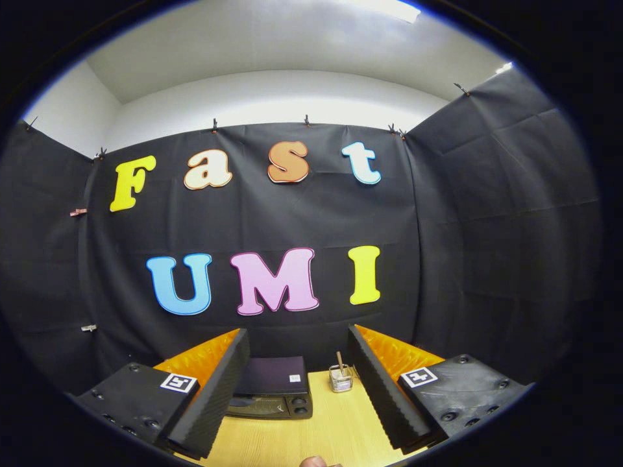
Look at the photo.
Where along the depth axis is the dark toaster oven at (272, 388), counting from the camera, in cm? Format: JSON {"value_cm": 42.4}
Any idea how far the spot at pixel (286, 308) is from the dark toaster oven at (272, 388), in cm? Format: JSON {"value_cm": 45.6}
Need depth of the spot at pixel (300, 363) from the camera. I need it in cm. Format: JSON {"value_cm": 57.0}
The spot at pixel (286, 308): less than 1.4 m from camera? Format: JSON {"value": true}
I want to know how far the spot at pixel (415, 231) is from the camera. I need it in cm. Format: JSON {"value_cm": 107.1}
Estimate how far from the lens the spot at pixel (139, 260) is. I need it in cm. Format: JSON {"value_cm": 76.8}
